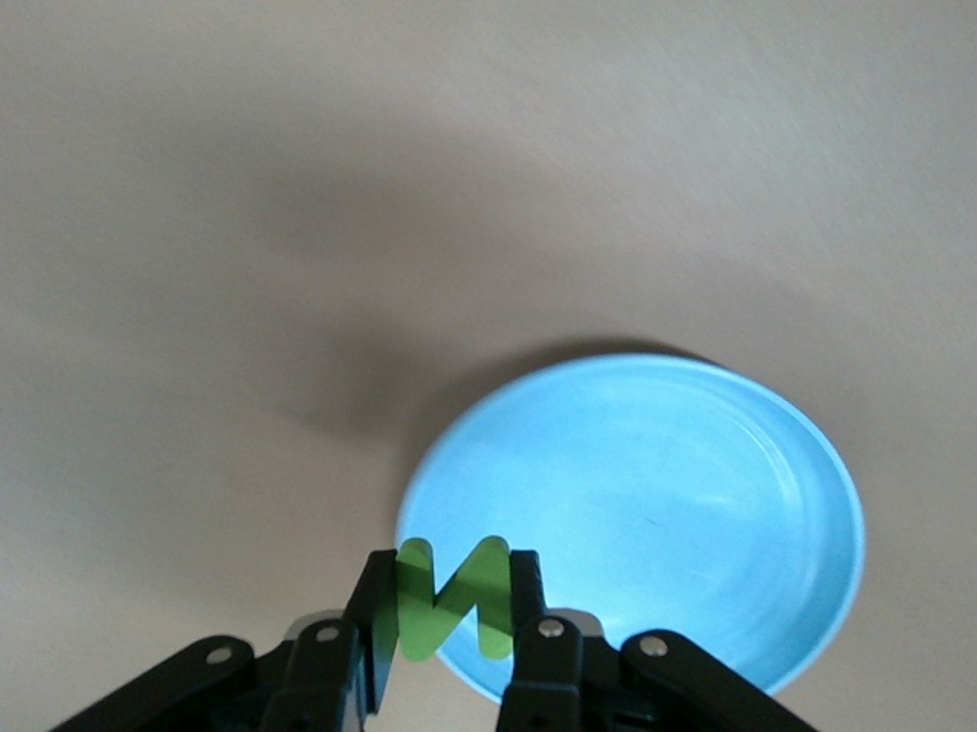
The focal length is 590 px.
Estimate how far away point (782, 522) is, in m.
0.259
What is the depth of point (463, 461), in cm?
25.4
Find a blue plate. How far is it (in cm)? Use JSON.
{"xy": [683, 504], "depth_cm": 26.2}
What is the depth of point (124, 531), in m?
0.291
